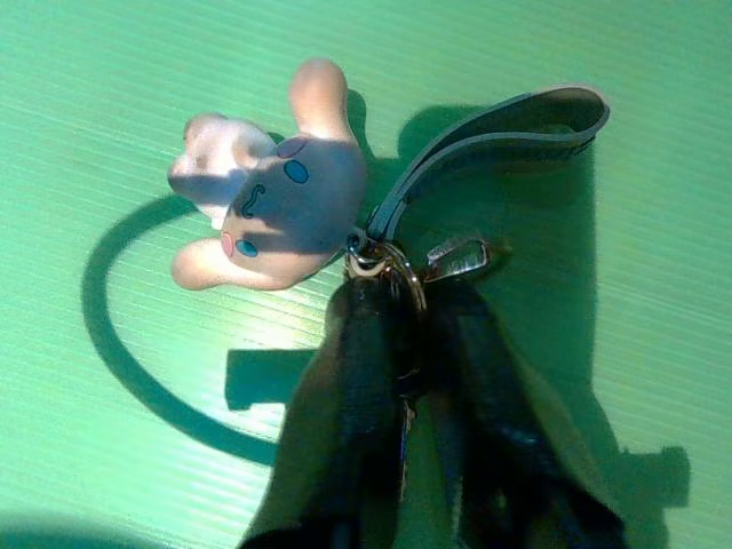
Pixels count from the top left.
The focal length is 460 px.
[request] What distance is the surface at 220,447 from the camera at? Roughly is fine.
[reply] roughly 10 cm
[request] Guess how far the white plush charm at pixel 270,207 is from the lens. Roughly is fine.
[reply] roughly 10 cm
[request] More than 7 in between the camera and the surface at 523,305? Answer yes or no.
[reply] no
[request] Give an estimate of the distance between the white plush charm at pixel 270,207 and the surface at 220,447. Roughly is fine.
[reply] roughly 5 cm
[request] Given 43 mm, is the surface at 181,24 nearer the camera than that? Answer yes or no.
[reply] no
